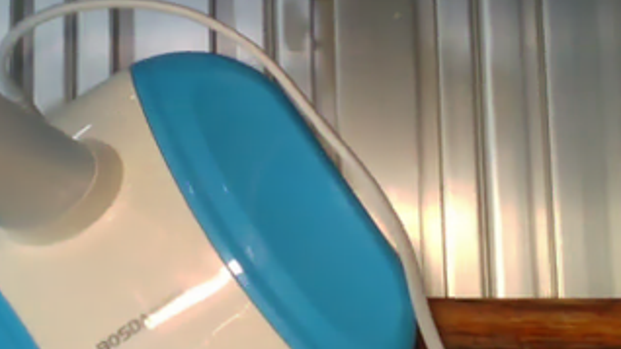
If you stretched a string from the point at (561, 41) straight to the point at (432, 254), how long would it be?
=> Approximately 94 mm.
For this image, determine the depth of the point at (293, 63).
=> 339 mm.
From the camera, how far is the point at (22, 348)?
=> About 289 mm.
Tell me the distance from the viewpoint to the point at (561, 41).
=> Depth: 342 mm.
quick q: the point at (22, 209) farther from cam than the point at (471, 295)? (Y/N)
=> N
